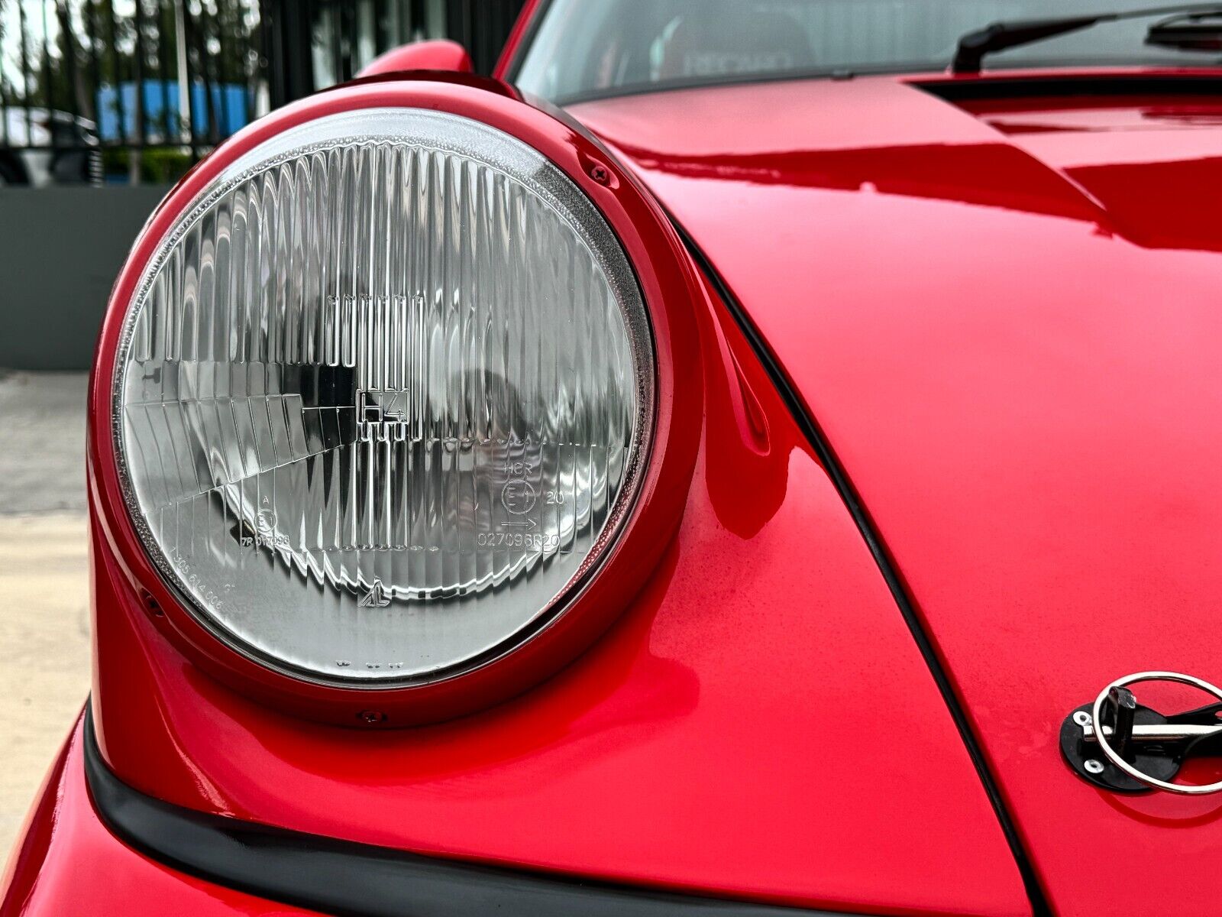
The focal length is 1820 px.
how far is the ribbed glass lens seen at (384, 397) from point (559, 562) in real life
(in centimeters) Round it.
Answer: 8 centimeters.
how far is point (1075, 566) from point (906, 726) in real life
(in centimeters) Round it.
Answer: 8 centimeters.
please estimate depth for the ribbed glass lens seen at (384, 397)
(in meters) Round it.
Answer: 0.57 meters.
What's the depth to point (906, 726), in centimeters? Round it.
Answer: 55 centimeters.
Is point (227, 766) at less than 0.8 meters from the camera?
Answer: Yep.
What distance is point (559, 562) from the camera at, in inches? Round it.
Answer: 22 inches.
